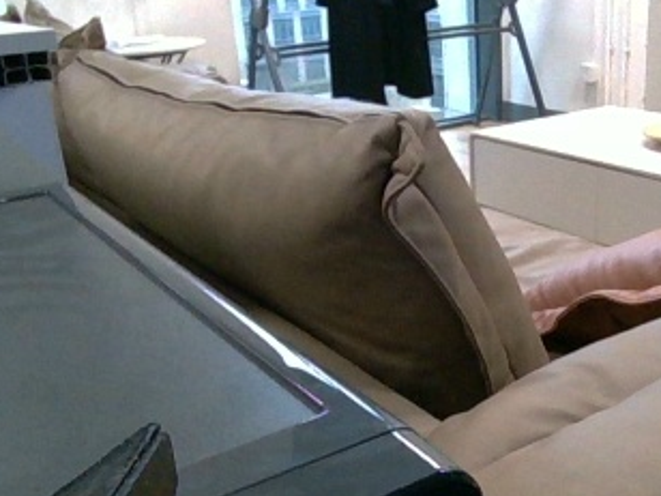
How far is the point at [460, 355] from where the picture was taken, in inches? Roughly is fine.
27 inches
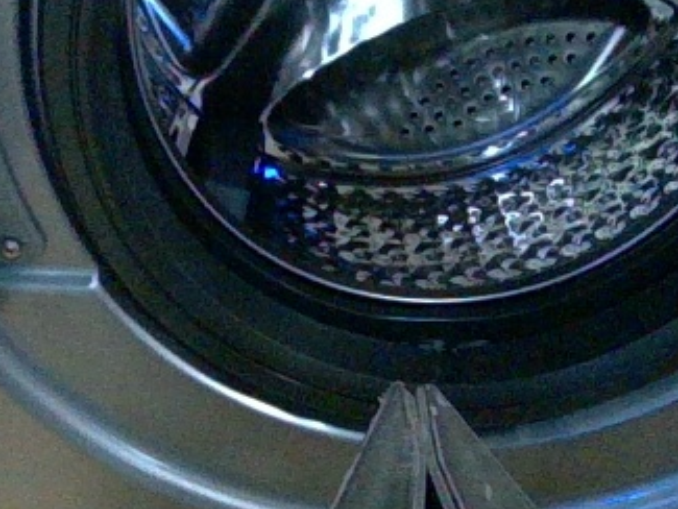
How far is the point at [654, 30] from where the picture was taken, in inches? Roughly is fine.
30 inches
